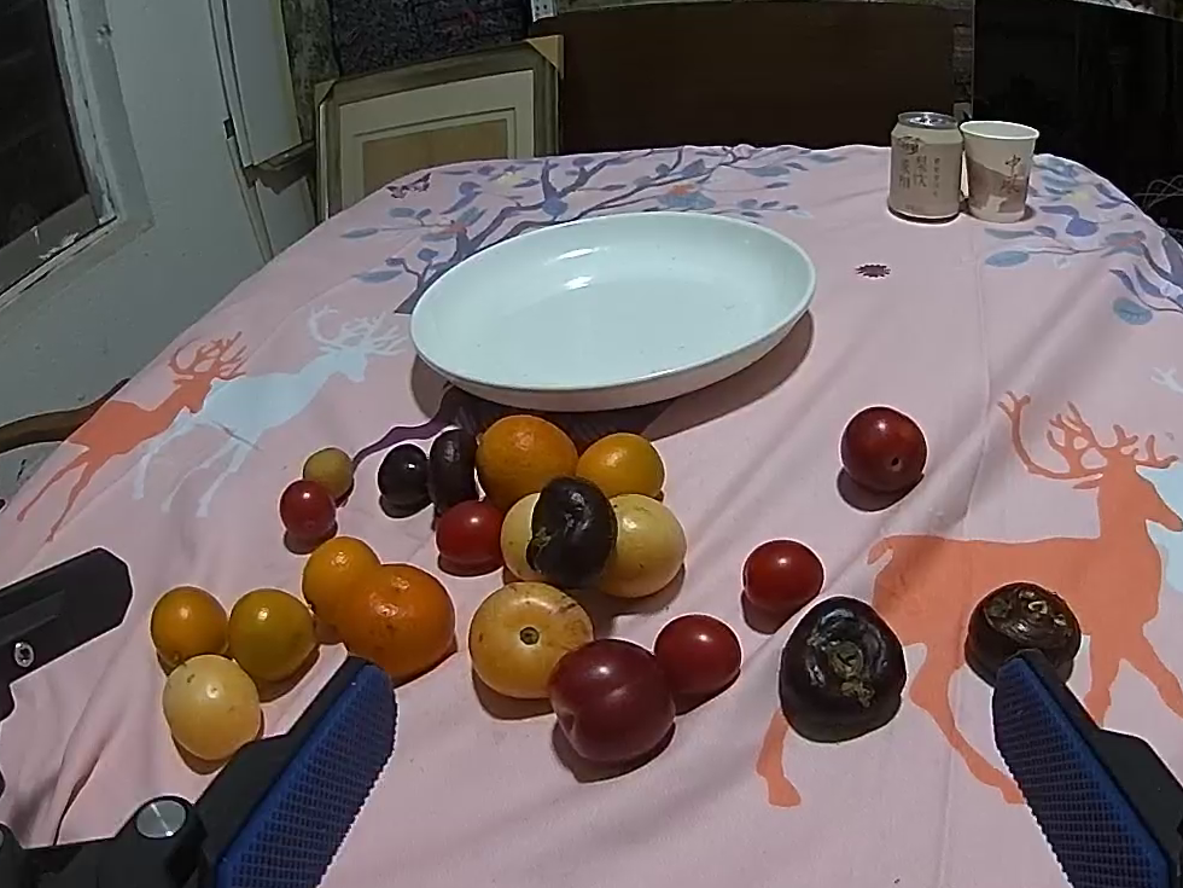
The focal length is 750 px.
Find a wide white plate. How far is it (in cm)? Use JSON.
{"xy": [636, 306], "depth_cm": 49.7}
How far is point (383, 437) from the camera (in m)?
0.400
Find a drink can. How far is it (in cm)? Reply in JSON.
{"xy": [925, 149], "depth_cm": 58.1}
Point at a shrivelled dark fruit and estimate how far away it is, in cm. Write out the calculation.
Pixel: (845, 672)
Edges: (778, 676), (903, 660)
Apparent size = √((903 - 778)² + (676 - 660)²) = 126 px
Real size ≈ 4.3 cm
Distance from the camera = focal length · real size / apparent size = 750 · 4.3 / 126 = 25.6 cm
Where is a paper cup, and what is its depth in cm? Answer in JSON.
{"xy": [998, 149], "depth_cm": 57.3}
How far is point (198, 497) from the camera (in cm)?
35.6
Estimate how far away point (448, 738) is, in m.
0.241
